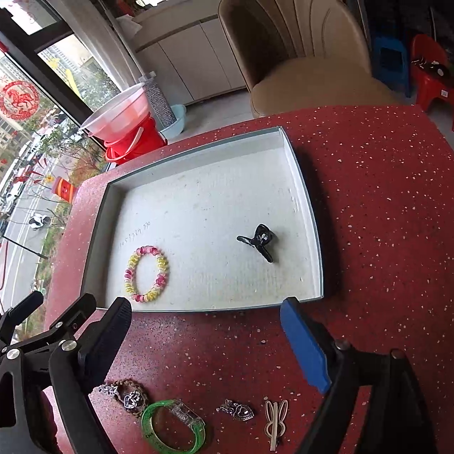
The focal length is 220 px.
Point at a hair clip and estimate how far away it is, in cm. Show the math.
Location: (263, 234)
Edge pixels: (255, 248), (269, 229)
Apparent size = √((269 - 255)² + (248 - 229)²) = 24 px
Actual size ≈ 2.3 cm
Distance from the camera = focal length × actual size / apparent size = 220 × 2.3 / 24 = 21.1 cm
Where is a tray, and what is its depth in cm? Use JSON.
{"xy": [188, 204], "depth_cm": 28.3}
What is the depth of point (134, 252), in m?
0.279
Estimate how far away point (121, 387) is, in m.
0.215
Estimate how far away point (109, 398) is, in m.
0.215
